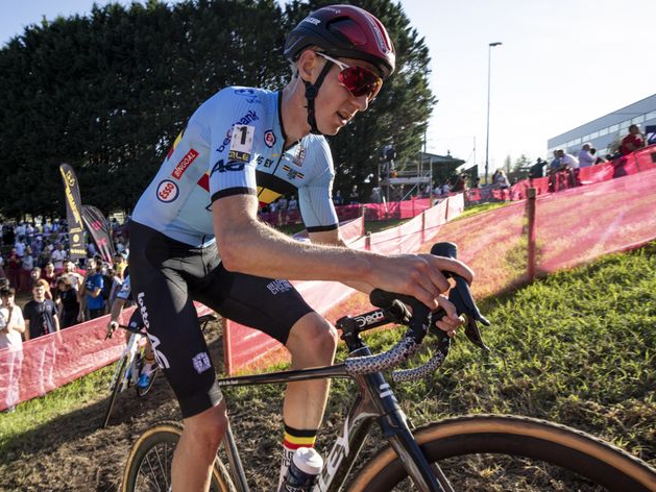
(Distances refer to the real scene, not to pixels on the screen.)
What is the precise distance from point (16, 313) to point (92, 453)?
545 centimetres

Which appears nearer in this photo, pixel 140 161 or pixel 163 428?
pixel 163 428

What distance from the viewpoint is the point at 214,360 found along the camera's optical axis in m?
7.51

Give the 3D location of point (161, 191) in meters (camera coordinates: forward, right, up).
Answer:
(2.46, -0.84, 0.28)

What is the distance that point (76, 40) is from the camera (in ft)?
114

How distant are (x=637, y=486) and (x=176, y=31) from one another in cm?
3905

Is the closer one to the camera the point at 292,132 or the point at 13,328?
the point at 292,132

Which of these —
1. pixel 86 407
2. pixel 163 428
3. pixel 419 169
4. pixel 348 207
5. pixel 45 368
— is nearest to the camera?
pixel 163 428

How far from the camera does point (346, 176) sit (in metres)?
35.4

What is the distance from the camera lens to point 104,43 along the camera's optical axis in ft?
113

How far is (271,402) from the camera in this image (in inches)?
190

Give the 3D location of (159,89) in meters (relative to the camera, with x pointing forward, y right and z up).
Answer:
(35.18, -12.19, 11.33)

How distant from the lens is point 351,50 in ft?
6.56

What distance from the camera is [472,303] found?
135 cm

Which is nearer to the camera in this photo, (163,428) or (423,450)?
(423,450)

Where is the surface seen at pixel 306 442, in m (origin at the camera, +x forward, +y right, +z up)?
(2.14, -0.10, -0.86)

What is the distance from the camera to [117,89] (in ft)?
114

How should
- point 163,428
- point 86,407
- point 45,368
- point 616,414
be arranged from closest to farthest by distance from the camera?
point 163,428 → point 616,414 → point 86,407 → point 45,368

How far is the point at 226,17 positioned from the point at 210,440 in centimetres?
3755

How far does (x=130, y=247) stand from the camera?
2.53m

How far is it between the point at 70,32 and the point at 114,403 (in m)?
37.5

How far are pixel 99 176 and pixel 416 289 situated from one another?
125 feet

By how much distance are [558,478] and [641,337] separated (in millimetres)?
1906
